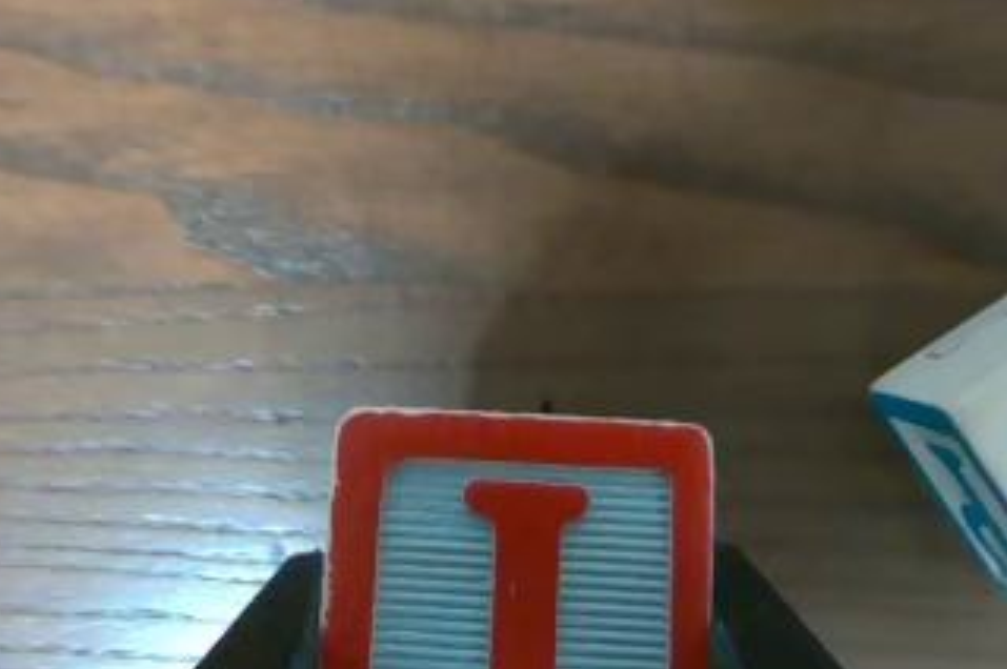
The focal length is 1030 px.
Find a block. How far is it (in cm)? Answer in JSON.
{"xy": [522, 525], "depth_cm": 7.8}
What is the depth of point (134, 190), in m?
0.134
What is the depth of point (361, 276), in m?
0.130
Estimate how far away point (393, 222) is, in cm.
13.0
